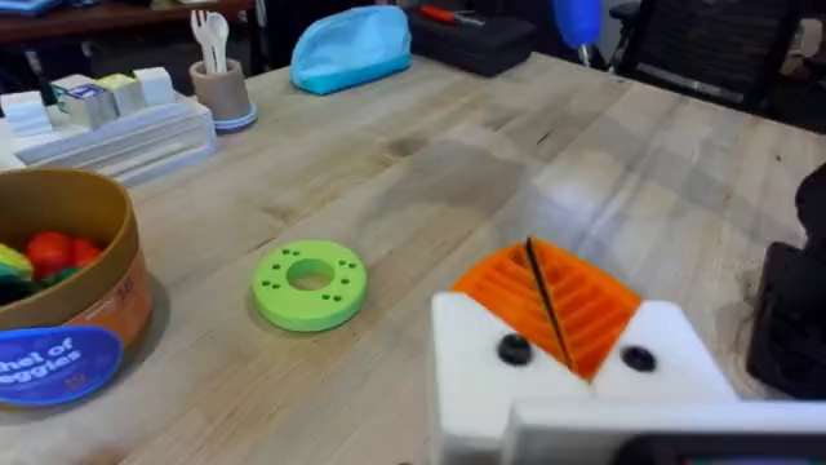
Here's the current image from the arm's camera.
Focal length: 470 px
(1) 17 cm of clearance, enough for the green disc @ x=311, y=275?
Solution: Yep.
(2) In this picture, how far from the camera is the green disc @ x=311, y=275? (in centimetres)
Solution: About 39.1 cm from the camera.
